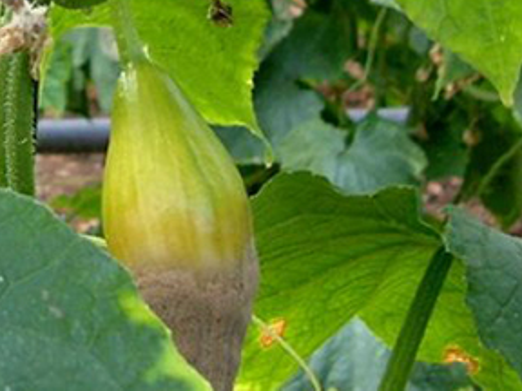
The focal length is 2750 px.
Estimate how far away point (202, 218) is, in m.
0.590
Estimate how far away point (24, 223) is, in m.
0.567
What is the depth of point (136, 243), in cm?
59.3
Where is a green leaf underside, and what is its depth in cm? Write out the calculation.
Position in the image: (198, 37)
Edge pixels: (55, 8), (256, 55)
Span in the image = sqrt((256 - 55)^2 + (55 - 8)^2) = 206 px
True span ≈ 5.9 cm
Depth = focal length * true span / span in the image = 2750 * 5.9 / 206 = 78.8 cm
